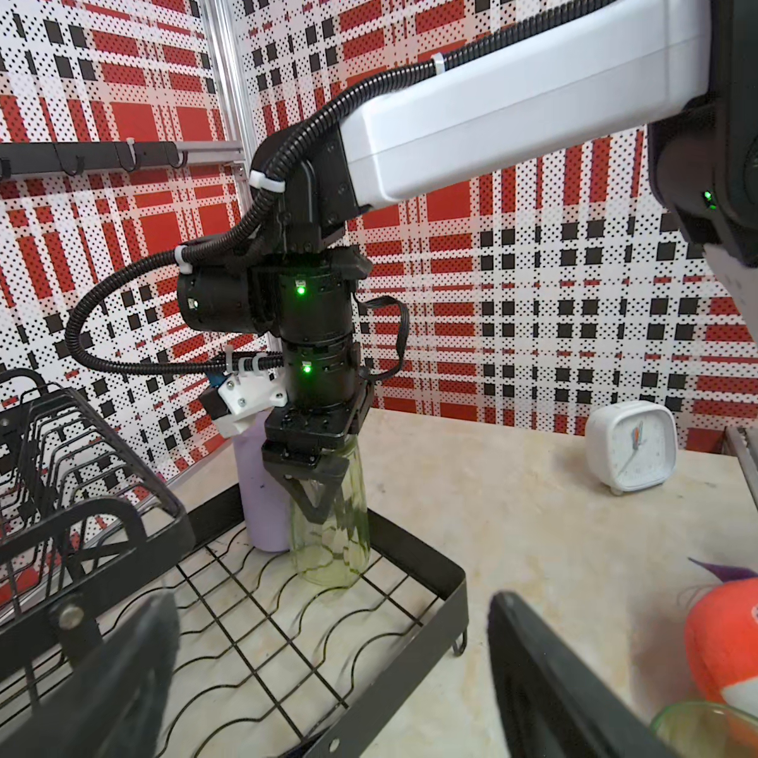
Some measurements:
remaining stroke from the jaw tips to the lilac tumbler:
29.4cm.
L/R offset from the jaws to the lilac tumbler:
6.8cm to the left.
